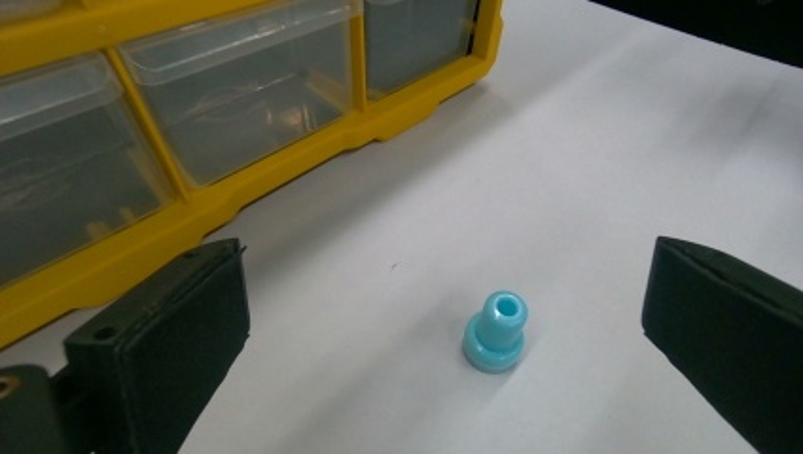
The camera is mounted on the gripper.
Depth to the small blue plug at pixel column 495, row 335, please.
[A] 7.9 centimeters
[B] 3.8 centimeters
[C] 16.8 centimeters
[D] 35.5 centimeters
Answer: [C] 16.8 centimeters
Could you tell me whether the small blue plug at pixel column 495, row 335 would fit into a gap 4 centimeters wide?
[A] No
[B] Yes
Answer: [B] Yes
